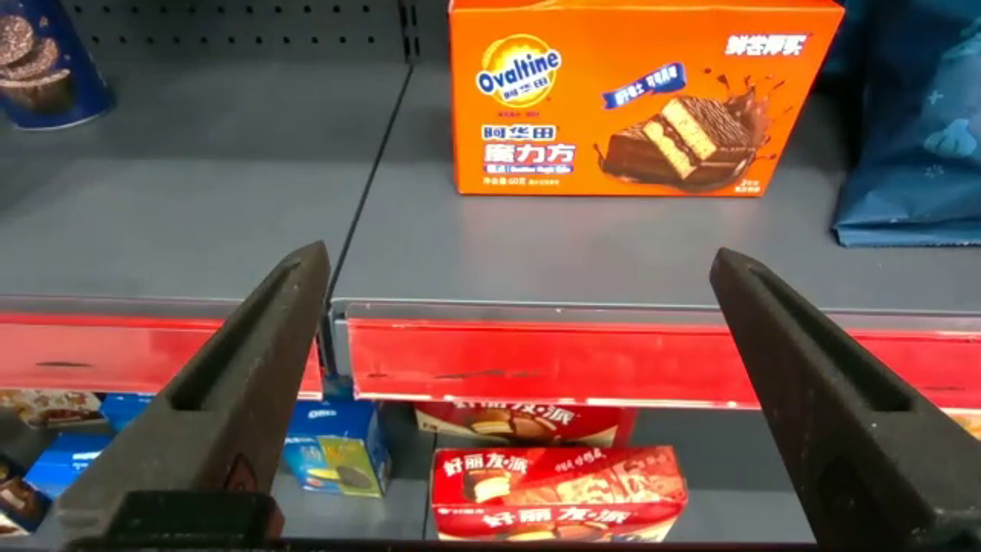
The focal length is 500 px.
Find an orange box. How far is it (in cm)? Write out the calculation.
Location: (636, 100)
Edge pixels: (452, 98), (805, 98)
Apparent size = 805 - 452 = 353 px
True size ≈ 17.7 cm
Distance = focal length × true size / apparent size = 500 × 17.7 / 353 = 25.1 cm
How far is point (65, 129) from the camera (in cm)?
35.3
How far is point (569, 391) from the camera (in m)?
0.240
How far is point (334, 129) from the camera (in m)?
0.350
